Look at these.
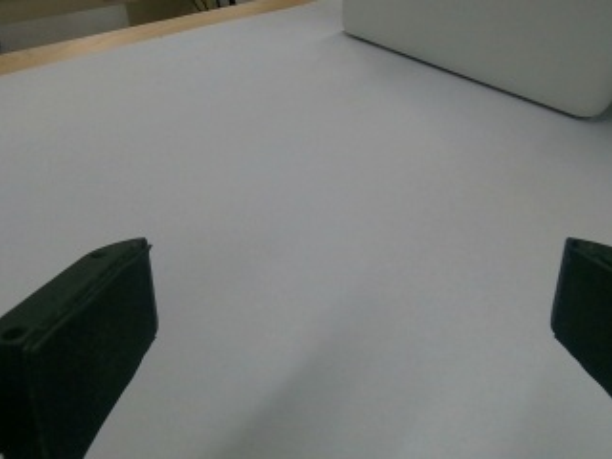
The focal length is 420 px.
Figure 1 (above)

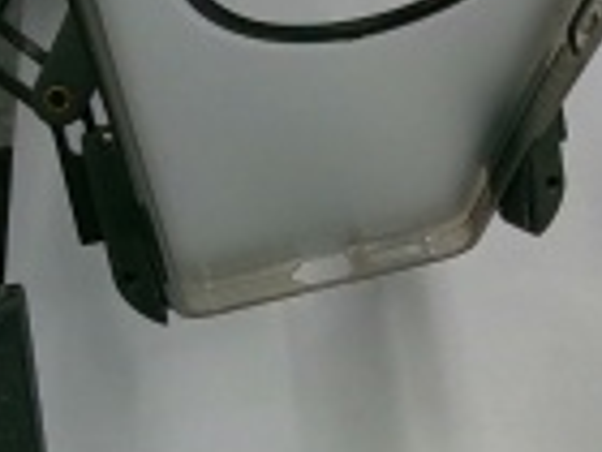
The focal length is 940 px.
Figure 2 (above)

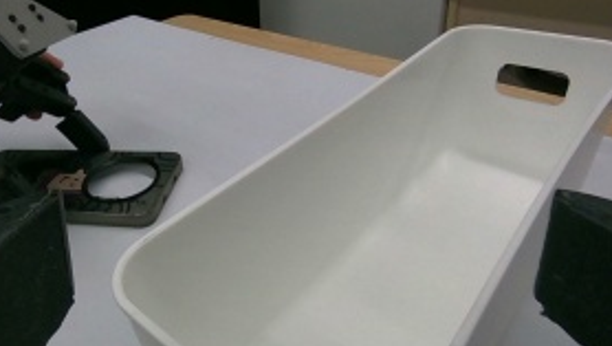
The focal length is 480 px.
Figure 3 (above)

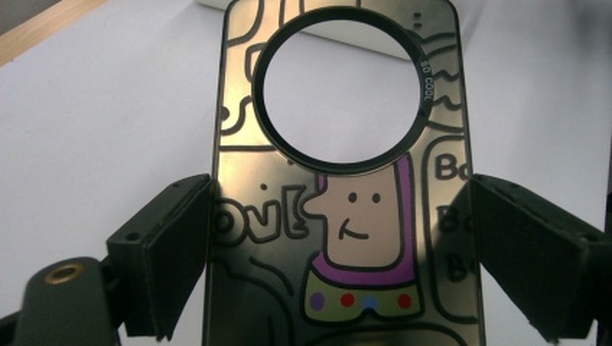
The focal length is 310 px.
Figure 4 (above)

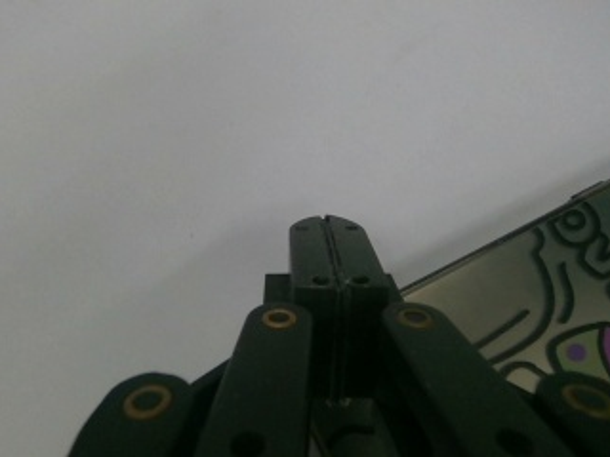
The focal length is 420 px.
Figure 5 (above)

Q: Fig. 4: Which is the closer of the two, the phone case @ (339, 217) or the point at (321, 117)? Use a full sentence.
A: In the depth comparison of the phone case @ (339, 217) and the point at (321, 117), the closer one is the phone case @ (339, 217).
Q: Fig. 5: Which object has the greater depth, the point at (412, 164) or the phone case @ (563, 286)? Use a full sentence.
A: Looking at the point at (412, 164) and the phone case @ (563, 286), the one further back is the point at (412, 164).
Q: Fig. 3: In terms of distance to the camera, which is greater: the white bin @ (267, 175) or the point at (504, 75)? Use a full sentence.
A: Of the white bin @ (267, 175) and the point at (504, 75), the camera is farther from the point at (504, 75).
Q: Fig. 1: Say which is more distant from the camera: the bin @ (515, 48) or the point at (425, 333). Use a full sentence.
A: Of the two, the bin @ (515, 48) and the point at (425, 333), the farther is the bin @ (515, 48).
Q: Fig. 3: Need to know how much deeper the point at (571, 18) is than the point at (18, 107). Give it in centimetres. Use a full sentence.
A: The point at (571, 18) is more remote from the camera than the point at (18, 107) by 99.5 centimeters.
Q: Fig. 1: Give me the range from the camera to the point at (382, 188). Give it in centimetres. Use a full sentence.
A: The camera is separated from the point at (382, 188) by 25.4 centimeters.
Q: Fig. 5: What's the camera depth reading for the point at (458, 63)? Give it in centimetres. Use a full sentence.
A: The distance between the lens and the point at (458, 63) is 14.4 centimeters.
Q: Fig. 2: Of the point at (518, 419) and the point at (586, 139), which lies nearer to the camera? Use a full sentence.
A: Looking at the point at (518, 419) and the point at (586, 139), what sits nearer the lens is the point at (518, 419).
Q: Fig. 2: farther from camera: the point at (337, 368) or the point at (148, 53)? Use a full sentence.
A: Of the pair the point at (337, 368) and the point at (148, 53), the one farther out is the point at (337, 368).
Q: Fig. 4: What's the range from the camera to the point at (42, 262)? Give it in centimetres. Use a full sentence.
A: The point at (42, 262) appears at a camera distance of 19.7 centimeters.
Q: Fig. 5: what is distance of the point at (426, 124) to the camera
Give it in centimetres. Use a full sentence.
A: As far as I can tell, the point at (426, 124) is 13.6 centimeters from the camera.
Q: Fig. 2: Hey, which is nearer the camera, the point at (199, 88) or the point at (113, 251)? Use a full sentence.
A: For the point at (199, 88) versus the point at (113, 251), closer to the camera is the point at (199, 88).
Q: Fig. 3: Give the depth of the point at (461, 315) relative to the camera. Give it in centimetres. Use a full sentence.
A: Measured from the camera, the point at (461, 315) is 24.2 centimeters away.
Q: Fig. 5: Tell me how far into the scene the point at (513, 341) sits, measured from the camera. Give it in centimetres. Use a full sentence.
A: The camera is separated from the point at (513, 341) by 9.9 centimeters.
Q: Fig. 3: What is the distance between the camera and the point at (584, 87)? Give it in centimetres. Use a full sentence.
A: Relative to the camera, the point at (584, 87) sits at a depth of 29.3 centimeters.
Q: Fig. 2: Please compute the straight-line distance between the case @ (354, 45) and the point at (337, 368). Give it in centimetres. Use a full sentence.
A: The real-world distance between the case @ (354, 45) and the point at (337, 368) is approximately 13.7 centimeters.
